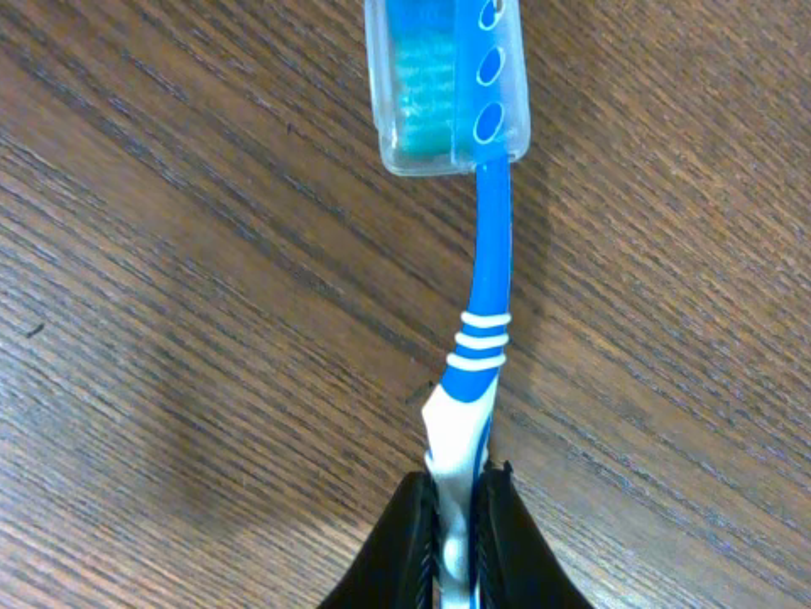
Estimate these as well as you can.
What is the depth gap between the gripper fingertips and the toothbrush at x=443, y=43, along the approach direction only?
0.021m
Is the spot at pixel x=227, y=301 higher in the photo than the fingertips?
yes
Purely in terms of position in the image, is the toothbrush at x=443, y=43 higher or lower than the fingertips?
higher
